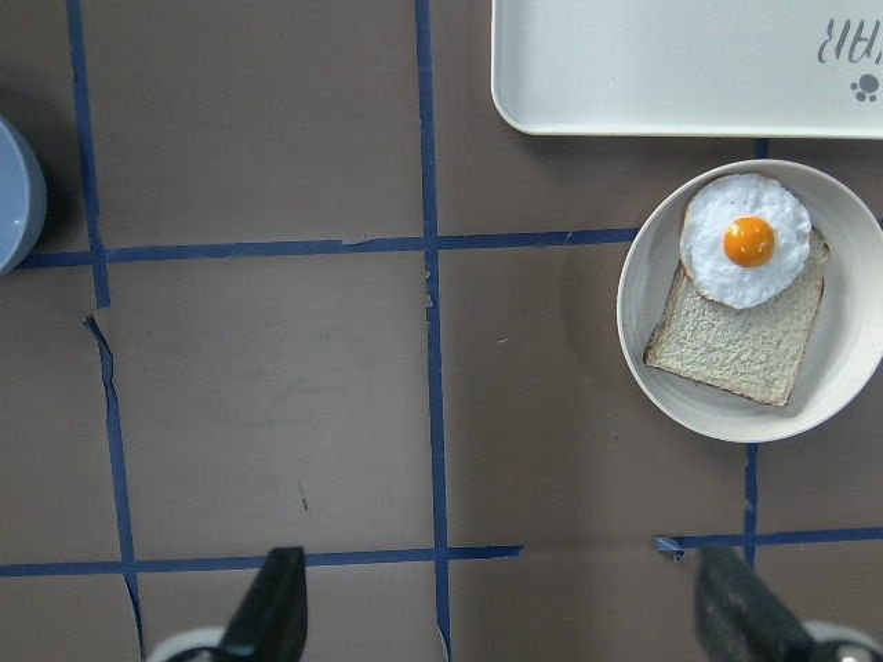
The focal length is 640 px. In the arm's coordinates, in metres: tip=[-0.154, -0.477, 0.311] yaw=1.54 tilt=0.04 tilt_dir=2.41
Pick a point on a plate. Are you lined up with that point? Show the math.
Plate: pixel (845, 348)
Where the gripper would land: (454, 375)
Offset right in the image ~ 0.287 m
Offset up in the image ~ 0.015 m
Image right, in the arm's axes = (cos(yaw), sin(yaw)) = (cos(1.54), sin(1.54)) = (0.031, 1.000)
Image up, in the arm's axes = (-sin(yaw), cos(yaw)) = (-1.000, 0.031)
Move = offset right * image right + offset up * image up = 0.287 * (0.031, 1.000) + 0.015 * (-1.000, 0.031) = (-0.006, 0.287) m
New position = tip + move = (-0.154, -0.477) + (-0.006, 0.287) = (-0.160, -0.190) m
Distance to move = sqrt((-0.006)**2 + 0.287**2) = 0.287 m
Lined up (within 0.02 m)? 0.287 >= 0.02, so no
